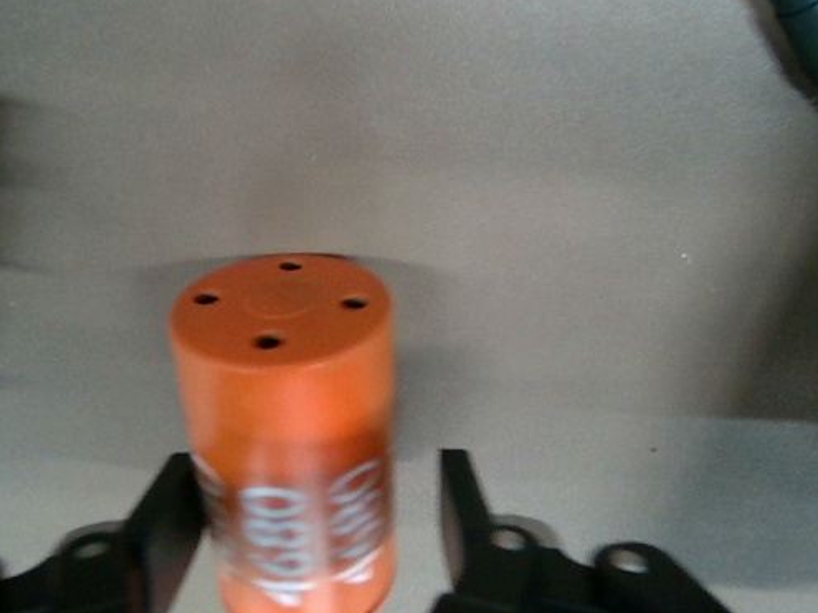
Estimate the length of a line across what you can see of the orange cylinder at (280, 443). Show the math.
Actual span: about 4.0 cm
Edges: (192, 447), (390, 439)
Span in pixels = sqrt((390 - 192)^2 + (447 - 439)^2) = 198 px
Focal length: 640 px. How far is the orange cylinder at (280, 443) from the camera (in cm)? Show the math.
Depth = focal length * actual span / span in pixels = 640 * 4.0 / 198 = 12.9 cm
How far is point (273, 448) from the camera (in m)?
0.117
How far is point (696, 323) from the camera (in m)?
0.166
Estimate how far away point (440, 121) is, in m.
0.138
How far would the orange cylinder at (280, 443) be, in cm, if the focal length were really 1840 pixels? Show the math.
Depth = focal length * actual span / span in pixels = 1840 * 4.0 / 198 = 37.2 cm
